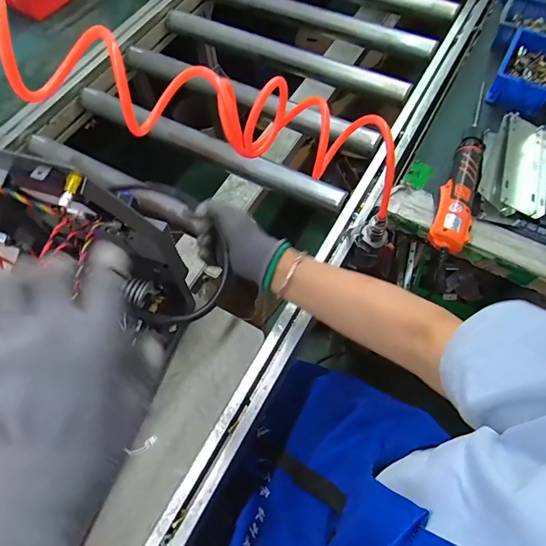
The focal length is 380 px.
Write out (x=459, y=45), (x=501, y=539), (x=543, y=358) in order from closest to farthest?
1. (x=501, y=539)
2. (x=543, y=358)
3. (x=459, y=45)

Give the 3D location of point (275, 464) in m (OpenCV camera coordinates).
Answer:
(0.004, 0.294, 0.590)

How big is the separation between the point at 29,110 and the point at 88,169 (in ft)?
0.620

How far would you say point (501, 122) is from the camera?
24.80 inches

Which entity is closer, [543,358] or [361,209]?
[543,358]

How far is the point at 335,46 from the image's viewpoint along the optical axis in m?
1.164

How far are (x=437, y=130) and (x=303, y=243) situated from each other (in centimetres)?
78.5

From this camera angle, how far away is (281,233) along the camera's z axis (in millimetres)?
1403

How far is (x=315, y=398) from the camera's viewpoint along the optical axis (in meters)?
0.577

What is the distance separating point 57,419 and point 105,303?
6.4 centimetres

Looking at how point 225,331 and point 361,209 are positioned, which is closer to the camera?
point 225,331

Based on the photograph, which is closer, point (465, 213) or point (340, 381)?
point (465, 213)

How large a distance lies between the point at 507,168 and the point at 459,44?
14.17 inches

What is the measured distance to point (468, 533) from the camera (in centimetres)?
18.9

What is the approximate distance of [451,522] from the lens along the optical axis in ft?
0.660

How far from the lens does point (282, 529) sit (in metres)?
0.484

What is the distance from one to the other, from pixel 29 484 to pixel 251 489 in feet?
1.590

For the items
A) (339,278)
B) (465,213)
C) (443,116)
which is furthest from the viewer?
(443,116)

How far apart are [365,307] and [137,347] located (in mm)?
240

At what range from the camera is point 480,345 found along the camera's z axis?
0.286m

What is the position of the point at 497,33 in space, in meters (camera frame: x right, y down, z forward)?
(0.437, -0.466, 0.748)

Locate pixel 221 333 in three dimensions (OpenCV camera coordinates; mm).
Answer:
(-71, 84, 531)

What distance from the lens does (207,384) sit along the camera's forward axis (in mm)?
501
